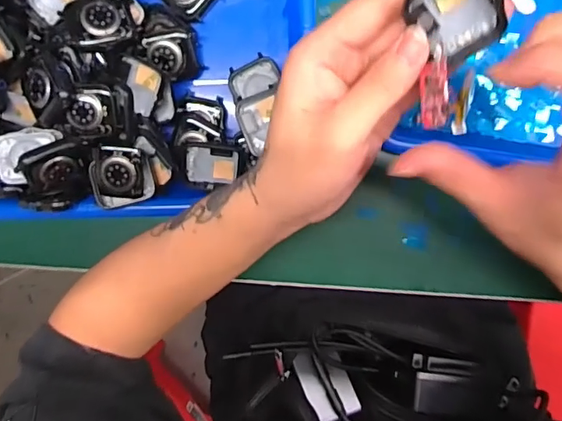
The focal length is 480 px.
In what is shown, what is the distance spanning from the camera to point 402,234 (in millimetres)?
367

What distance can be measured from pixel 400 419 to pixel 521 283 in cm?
19.4

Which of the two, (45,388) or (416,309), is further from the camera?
(416,309)

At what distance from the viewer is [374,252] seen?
367 mm

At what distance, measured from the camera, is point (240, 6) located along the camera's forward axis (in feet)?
1.15

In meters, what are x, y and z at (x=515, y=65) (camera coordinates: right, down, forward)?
(0.091, -0.057, 0.185)

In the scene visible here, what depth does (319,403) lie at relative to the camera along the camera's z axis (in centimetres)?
43.6

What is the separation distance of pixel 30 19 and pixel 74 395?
0.26 m

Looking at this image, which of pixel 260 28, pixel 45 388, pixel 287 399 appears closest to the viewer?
pixel 45 388

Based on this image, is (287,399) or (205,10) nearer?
(205,10)

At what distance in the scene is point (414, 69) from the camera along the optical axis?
216mm

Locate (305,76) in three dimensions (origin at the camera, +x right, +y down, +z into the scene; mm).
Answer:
(12, -64, 229)

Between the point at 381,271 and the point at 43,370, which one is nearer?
the point at 43,370

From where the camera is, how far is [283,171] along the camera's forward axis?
0.24 m

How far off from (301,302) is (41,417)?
24.0 cm

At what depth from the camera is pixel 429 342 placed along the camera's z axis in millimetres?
445

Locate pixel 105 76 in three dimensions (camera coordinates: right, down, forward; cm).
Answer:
(-12.2, -9.4, 33.3)

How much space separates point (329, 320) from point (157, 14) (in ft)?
1.01

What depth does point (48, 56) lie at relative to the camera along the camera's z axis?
318 millimetres

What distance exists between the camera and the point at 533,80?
18.2 cm

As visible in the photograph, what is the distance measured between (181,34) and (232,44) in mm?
40

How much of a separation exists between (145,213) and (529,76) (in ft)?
0.87

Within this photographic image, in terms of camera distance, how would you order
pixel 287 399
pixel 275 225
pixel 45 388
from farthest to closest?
pixel 287 399
pixel 45 388
pixel 275 225
